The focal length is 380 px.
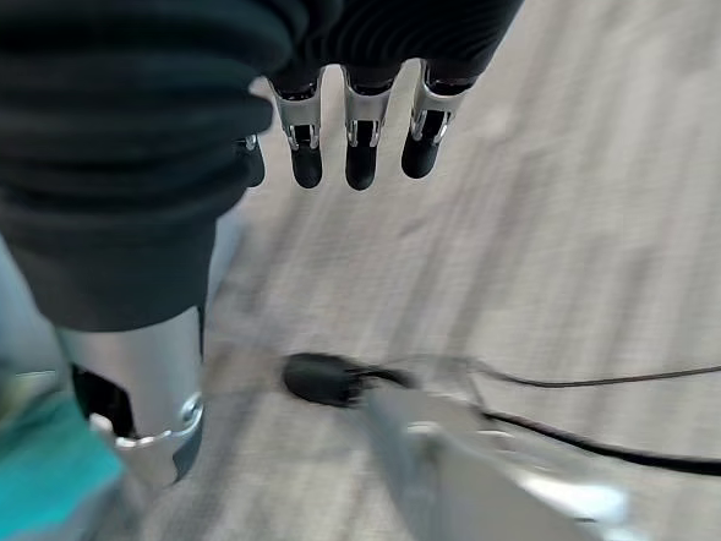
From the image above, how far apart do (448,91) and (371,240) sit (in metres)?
0.450

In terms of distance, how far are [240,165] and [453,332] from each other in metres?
0.527

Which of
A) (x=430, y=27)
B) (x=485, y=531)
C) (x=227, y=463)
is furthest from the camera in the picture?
(x=227, y=463)

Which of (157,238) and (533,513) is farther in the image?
(533,513)

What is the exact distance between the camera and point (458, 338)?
554mm

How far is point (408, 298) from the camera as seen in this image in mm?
564

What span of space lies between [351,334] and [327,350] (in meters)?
0.041

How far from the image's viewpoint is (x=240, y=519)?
46.8 cm

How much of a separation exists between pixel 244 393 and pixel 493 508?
41.7 cm

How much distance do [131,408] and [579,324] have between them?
61.9cm

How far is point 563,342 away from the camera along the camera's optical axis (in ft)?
1.850

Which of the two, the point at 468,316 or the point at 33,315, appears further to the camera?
the point at 468,316

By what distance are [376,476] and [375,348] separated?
0.545 feet

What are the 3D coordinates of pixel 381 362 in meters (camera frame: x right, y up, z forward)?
(0.028, -0.129, 0.534)

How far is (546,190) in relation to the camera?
2.062 ft

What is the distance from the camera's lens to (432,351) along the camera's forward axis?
0.545 metres

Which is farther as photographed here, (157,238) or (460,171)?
(460,171)

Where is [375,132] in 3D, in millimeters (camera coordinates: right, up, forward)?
(6, 60, 174)

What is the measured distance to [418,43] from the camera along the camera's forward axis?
7.9 centimetres

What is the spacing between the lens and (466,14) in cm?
7.6

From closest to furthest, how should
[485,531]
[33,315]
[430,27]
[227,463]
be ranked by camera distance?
[430,27]
[485,531]
[33,315]
[227,463]

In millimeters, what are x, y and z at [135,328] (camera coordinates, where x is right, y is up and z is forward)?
(-34, -9, 56)

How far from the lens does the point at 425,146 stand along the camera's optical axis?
6.83 inches
